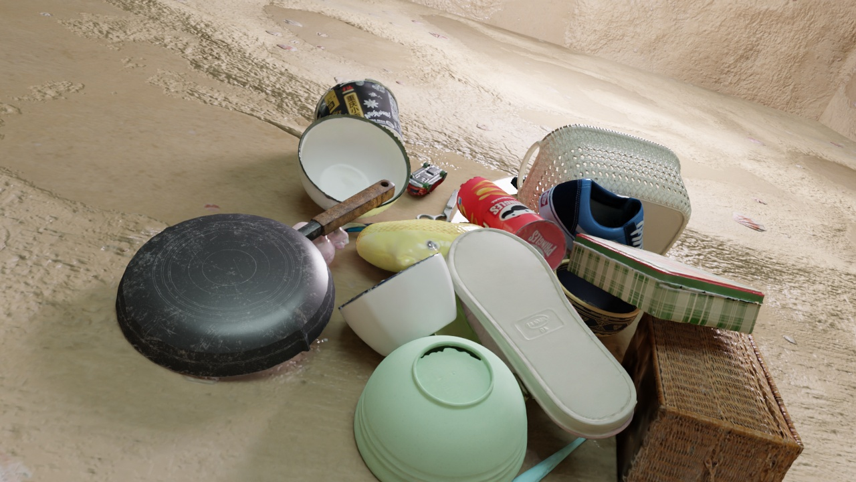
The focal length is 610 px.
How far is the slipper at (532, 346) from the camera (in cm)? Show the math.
Edge pixels: (464, 232), (610, 436)
Physical span parallel to the image plane ≈ 24.7 cm
Span in pixels = √((610 − 464)² + (436 − 232)²) = 251 px
Depth = focal length × physical span ÷ span in pixels = 610 × 24.7 ÷ 251 = 60.0 cm
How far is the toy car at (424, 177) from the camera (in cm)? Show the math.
Edge pixels: (409, 194), (439, 167)
Physical span parallel to the image plane ≈ 6.3 cm
Span in pixels = √((439 − 409)² + (194 − 167)²) = 40 px
Depth = focal length × physical span ÷ span in pixels = 610 × 6.3 ÷ 40 = 96.1 cm
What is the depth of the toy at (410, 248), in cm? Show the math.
Edge pixels: (357, 238), (481, 227)
Physical span parallel to the image plane ≈ 15.0 cm
Span in pixels = √((481 − 357)² + (238 − 227)²) = 124 px
Depth = focal length × physical span ÷ span in pixels = 610 × 15.0 ÷ 124 = 73.8 cm
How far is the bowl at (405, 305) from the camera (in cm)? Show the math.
Edge pixels: (353, 332), (452, 279)
Physical span parallel to the image plane ≈ 11.0 cm
Span in pixels = √((452 − 353)² + (332 − 279)²) = 112 px
Depth = focal length × physical span ÷ span in pixels = 610 × 11.0 ÷ 112 = 59.9 cm
